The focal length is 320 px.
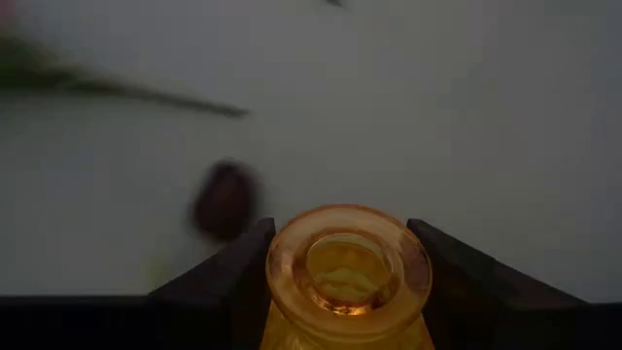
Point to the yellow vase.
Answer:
(347, 277)

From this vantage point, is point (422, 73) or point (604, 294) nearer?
point (604, 294)

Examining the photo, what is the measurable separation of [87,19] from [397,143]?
0.267m

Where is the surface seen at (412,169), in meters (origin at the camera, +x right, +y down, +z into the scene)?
(0.057, -0.004, 0.181)

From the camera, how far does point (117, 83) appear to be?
234 millimetres

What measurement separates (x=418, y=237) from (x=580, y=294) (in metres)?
0.120

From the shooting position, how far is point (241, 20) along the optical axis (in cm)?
23.1

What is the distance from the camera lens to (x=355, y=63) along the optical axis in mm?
206

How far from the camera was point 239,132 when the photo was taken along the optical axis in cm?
20.7

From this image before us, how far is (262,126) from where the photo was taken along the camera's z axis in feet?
0.673

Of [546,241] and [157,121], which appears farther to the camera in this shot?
[157,121]

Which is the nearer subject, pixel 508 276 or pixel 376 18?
pixel 508 276

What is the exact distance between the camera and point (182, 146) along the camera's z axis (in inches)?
8.33

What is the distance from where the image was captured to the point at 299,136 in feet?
0.653

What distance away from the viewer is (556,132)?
17.1 centimetres

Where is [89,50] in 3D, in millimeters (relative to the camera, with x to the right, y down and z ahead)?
(-177, -100, 247)

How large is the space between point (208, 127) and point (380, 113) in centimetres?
11.3

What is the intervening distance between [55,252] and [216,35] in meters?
0.185
